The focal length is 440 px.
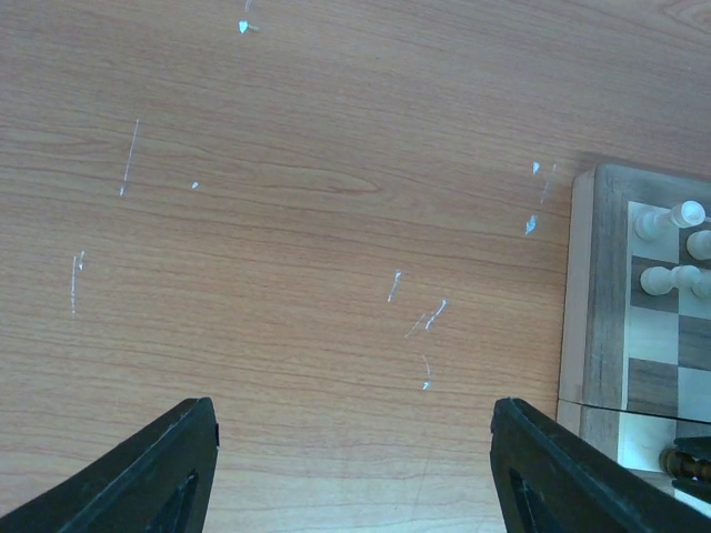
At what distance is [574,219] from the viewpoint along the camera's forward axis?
0.892ft

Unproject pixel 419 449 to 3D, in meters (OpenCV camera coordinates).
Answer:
(0.038, 0.102, 0.244)

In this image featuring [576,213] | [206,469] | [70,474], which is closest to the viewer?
[206,469]

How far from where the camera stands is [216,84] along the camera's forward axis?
0.262 m

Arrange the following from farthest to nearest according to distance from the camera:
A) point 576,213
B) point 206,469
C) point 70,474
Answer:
point 576,213
point 70,474
point 206,469

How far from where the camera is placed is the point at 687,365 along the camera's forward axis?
0.244m

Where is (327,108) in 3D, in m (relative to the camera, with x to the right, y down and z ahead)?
(-0.015, -0.100, 0.269)

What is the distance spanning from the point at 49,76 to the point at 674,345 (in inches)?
15.47

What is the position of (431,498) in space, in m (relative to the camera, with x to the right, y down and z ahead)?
(0.045, 0.128, 0.240)

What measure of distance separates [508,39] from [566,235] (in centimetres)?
14.0

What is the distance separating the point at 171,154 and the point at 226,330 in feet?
0.352

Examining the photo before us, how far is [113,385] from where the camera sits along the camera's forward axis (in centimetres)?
22.9

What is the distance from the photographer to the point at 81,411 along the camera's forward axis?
225mm

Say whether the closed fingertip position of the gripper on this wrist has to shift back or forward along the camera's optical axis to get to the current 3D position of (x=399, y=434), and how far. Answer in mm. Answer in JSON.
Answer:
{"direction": "forward", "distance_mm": 148}

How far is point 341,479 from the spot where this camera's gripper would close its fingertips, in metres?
0.162

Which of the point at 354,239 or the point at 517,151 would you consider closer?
the point at 354,239

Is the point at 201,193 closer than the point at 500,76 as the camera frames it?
Yes

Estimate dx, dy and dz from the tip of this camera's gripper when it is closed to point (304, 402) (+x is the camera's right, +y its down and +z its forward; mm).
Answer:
(-26, 40, 145)

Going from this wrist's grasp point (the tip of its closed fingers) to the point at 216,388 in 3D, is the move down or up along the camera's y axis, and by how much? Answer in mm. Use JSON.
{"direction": "down", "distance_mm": 31}

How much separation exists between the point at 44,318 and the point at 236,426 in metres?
0.117

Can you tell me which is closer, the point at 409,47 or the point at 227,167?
the point at 227,167

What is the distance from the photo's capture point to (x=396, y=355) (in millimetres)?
250

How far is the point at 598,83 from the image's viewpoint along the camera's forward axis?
0.297 meters

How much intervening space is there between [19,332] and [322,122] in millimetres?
204

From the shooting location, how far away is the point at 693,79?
1.009 feet

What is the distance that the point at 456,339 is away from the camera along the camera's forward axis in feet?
0.840

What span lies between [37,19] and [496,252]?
0.308 meters
